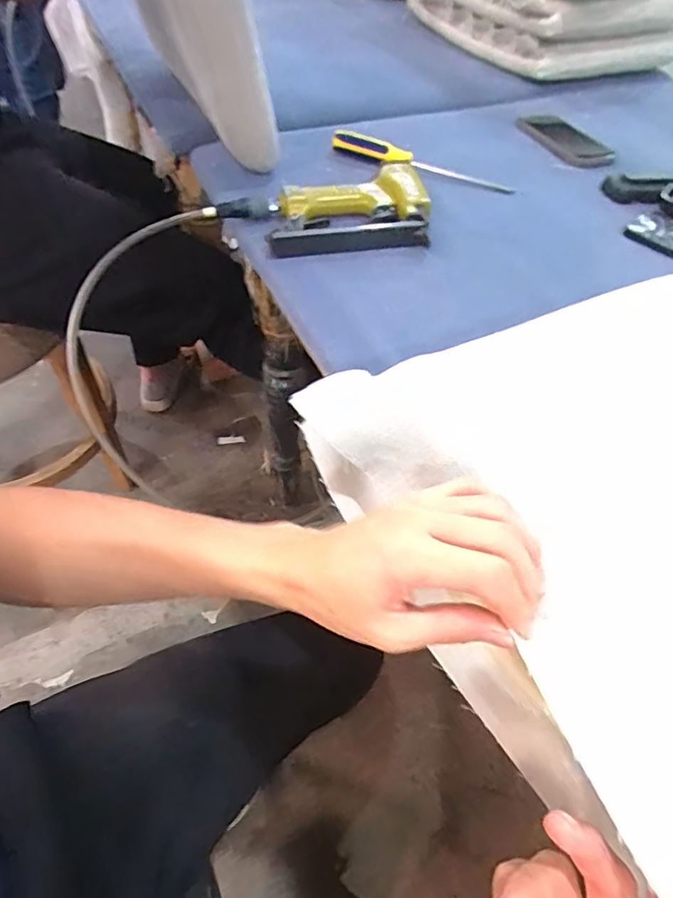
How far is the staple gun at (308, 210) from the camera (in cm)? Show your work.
Endpoints: (217, 217), (430, 197)
Physical size ≈ 24.1 cm
Size in the image = √((430 − 217)² + (217 − 197)²) = 214 px
Focal length ≈ 530 px
Distance = focal length × physical size / size in the image = 530 × 24.1 / 214 = 59.7 cm
